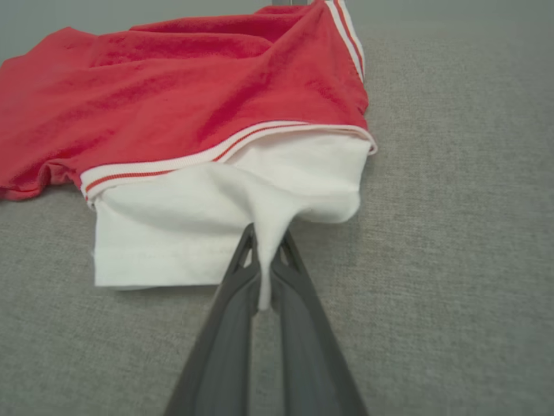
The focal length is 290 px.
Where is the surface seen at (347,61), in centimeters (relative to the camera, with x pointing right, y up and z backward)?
(4.7, 9.8, -19.3)

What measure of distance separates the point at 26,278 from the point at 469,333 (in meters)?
0.205

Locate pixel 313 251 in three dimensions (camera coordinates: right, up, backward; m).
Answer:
(0.016, -0.020, -0.129)

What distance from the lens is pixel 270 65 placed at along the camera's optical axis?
184 millimetres

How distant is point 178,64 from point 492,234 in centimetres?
23.8

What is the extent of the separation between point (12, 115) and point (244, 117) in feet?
0.727

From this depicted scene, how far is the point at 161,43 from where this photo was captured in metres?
0.247

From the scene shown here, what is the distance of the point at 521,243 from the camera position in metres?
0.123

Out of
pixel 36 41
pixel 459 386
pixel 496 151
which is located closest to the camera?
pixel 459 386

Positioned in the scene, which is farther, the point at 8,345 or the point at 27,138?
the point at 27,138

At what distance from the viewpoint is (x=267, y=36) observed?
0.824 ft

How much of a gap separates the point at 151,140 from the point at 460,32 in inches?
11.24

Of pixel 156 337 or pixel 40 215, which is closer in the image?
pixel 156 337

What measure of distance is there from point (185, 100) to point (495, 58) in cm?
23.3

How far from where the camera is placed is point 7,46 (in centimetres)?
75.0

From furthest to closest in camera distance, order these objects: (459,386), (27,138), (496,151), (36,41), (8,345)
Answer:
(36,41), (27,138), (496,151), (8,345), (459,386)

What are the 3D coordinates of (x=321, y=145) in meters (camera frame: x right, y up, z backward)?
(0.022, 0.031, -0.143)

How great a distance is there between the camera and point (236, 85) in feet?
0.585

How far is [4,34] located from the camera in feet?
2.366

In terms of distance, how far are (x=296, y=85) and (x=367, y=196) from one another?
87 mm

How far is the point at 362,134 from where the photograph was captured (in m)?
0.144

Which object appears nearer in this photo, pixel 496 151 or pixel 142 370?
pixel 142 370

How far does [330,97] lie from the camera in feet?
0.566
